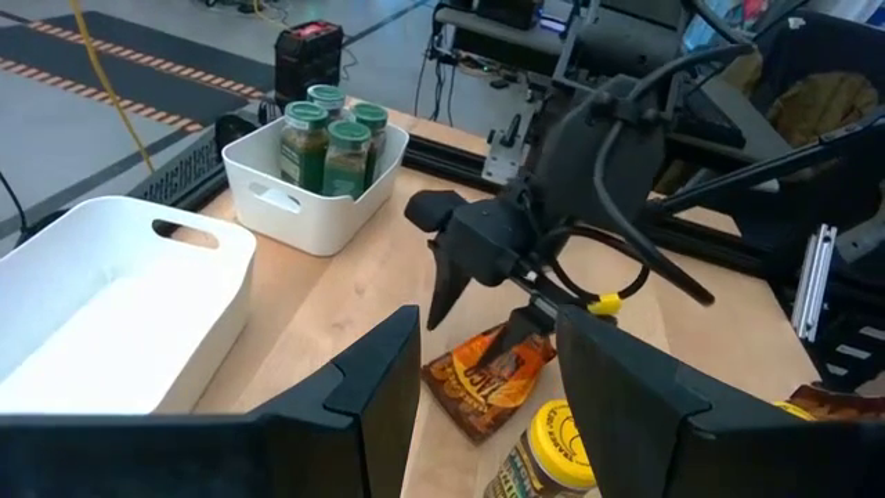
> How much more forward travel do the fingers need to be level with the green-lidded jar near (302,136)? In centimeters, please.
39.3
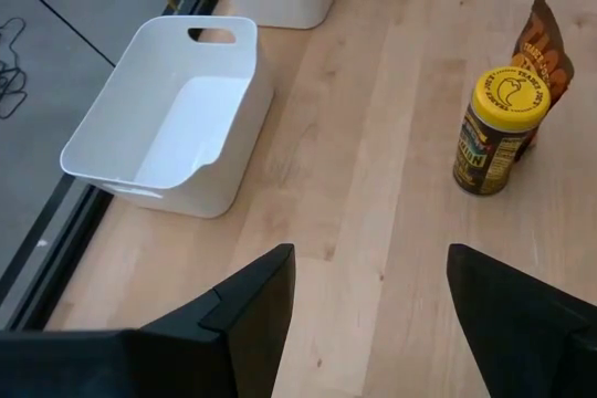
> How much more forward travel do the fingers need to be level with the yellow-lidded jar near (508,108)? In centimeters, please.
14.1
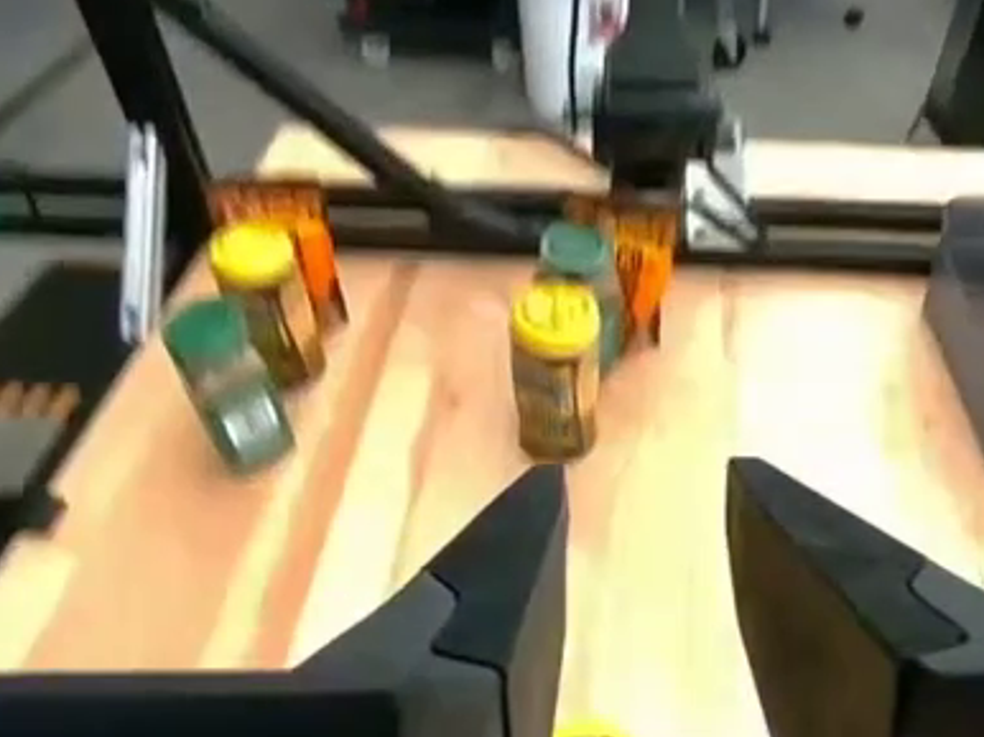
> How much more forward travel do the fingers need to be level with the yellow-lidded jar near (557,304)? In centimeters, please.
34.0
